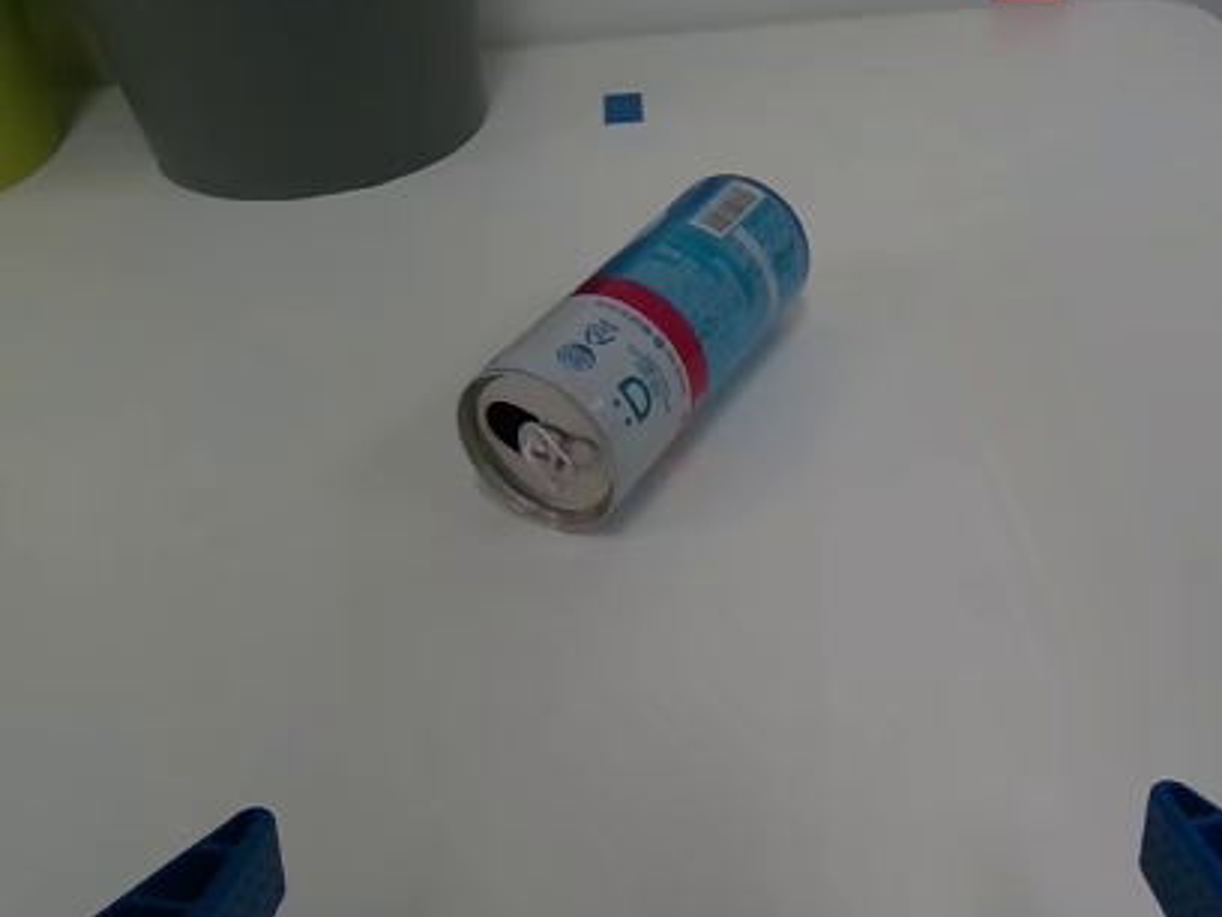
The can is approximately 5 cm in width.
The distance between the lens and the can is 31 cm.
